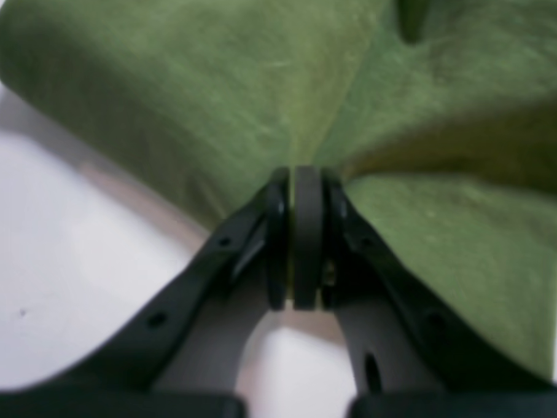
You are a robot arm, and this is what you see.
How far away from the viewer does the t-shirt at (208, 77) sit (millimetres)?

131

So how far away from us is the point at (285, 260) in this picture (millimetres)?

97

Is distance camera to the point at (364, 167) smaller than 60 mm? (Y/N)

N

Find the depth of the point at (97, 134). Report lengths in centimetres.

13.9

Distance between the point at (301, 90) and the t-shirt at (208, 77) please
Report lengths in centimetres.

3.7

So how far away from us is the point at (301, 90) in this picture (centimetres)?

13.7

